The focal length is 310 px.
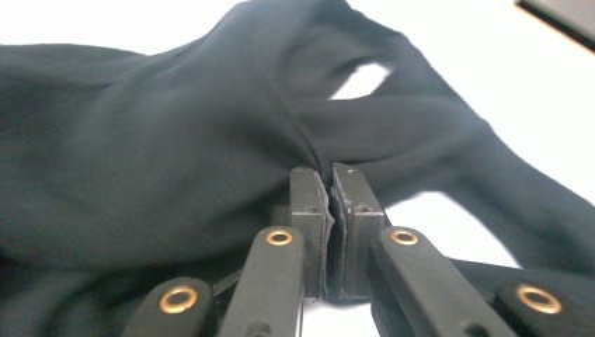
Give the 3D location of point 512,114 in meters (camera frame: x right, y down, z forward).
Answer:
(0.138, -0.035, 0.194)

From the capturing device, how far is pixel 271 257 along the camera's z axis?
0.064 m

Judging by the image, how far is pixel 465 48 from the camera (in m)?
0.222

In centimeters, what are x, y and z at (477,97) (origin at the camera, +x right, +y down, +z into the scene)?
(11.7, -4.6, 19.6)

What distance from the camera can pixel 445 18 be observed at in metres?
0.238

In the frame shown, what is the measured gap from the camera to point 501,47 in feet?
0.762

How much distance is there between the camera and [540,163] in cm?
17.7

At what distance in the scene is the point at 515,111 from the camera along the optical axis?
196 mm

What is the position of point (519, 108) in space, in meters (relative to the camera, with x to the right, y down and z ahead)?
(0.146, -0.039, 0.198)

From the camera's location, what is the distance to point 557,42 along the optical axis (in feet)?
0.935

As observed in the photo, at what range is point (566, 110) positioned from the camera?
206mm

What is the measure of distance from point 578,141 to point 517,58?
0.249 feet

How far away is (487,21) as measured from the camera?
28.2 centimetres
